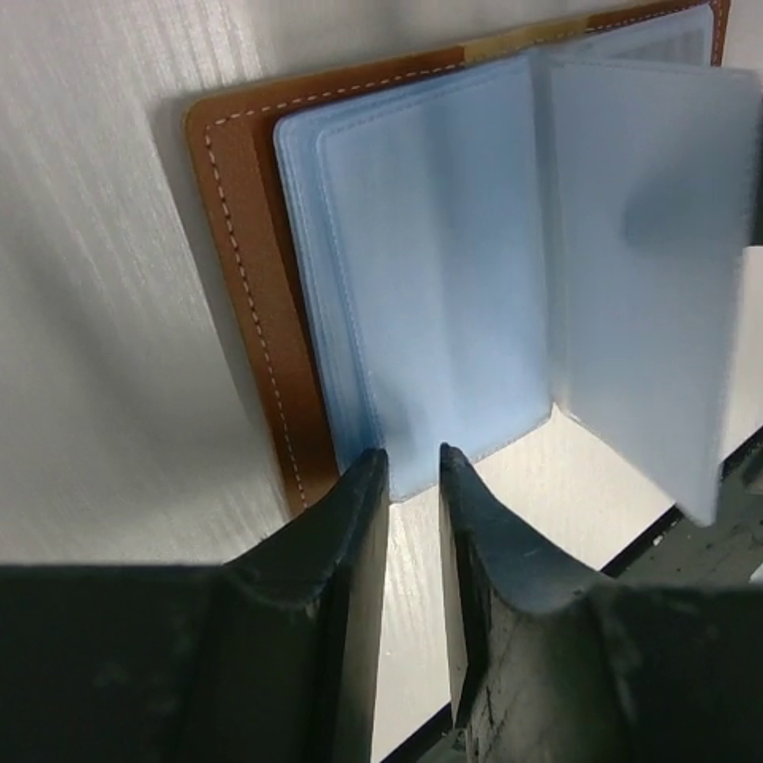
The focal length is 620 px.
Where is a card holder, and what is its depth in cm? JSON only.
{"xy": [520, 229], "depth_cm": 14.1}
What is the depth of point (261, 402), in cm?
12.8
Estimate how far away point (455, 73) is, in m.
0.119
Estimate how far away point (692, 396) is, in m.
0.119
